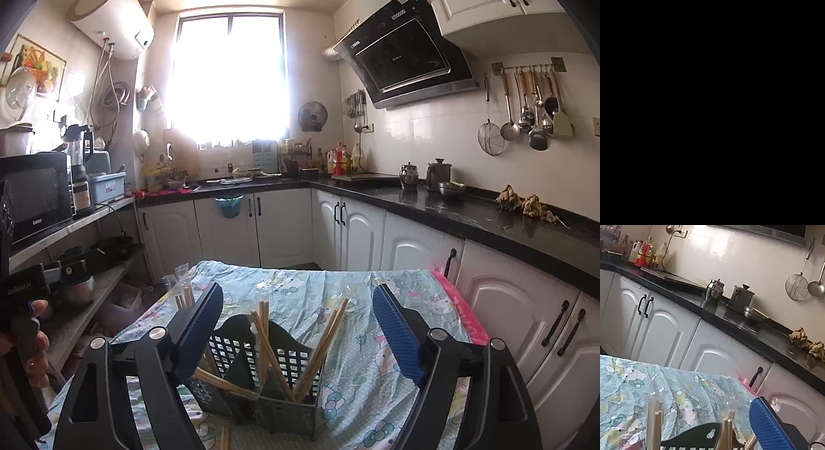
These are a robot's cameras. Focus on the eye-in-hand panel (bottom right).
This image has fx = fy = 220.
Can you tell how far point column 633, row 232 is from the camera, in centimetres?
186cm

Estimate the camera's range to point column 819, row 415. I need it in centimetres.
70cm

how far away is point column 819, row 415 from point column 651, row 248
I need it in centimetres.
174cm

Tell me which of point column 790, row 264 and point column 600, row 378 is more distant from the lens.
Point column 790, row 264

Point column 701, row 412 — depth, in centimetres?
55cm

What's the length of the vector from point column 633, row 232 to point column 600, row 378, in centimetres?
182cm

